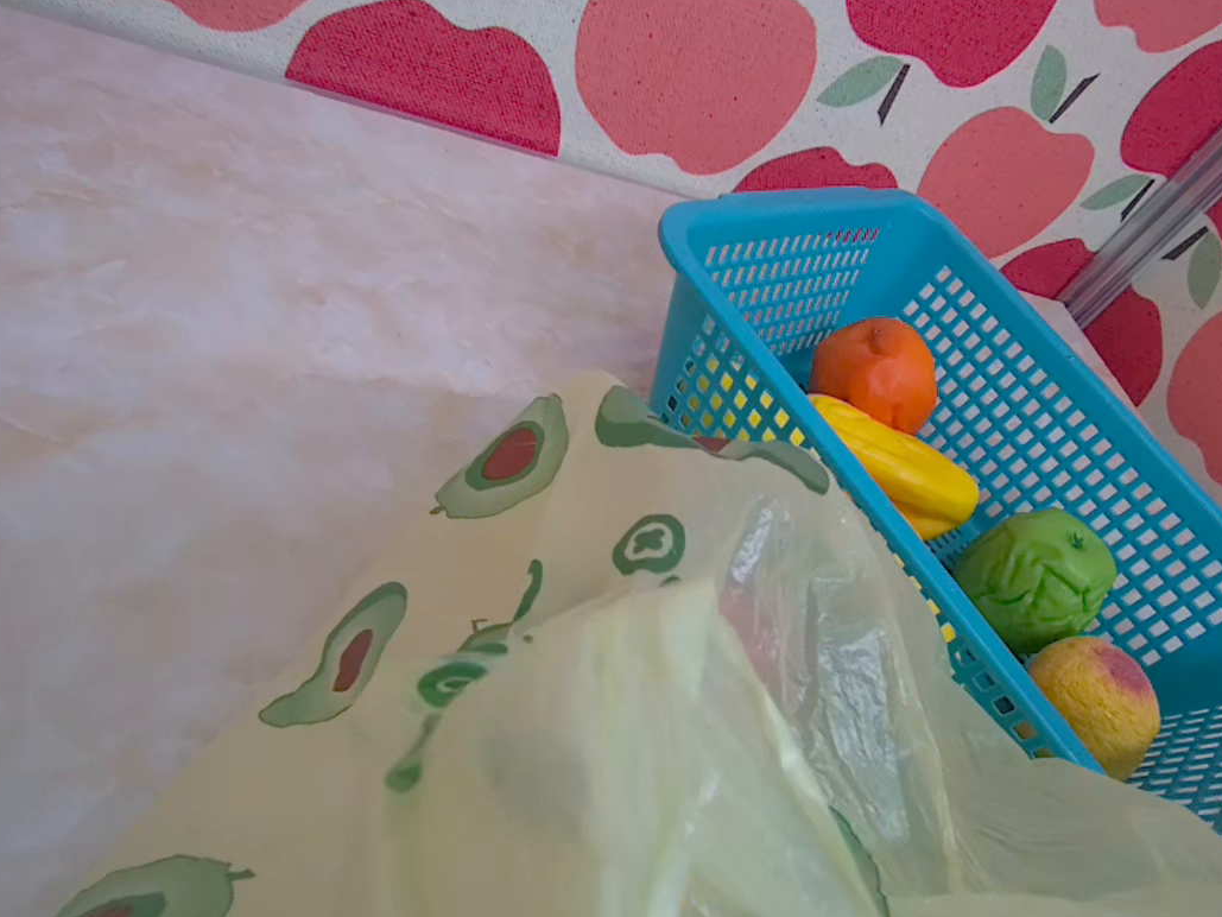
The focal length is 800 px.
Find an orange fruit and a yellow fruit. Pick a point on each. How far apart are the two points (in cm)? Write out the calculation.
Orange fruit: at (873, 359), depth ≈ 42.5 cm
Yellow fruit: at (1087, 675), depth ≈ 36.7 cm
Difference in the image plane ≈ 16.8 cm
Depth difference = 42.5 − 36.7 = 5.8 cm
Total distance = √(difference in the image plane² + depth difference²) = √(16.8² + 5.8²) = 17.8 cm
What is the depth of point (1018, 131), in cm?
69.0
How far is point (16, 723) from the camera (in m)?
0.236
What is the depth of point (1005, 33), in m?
0.614
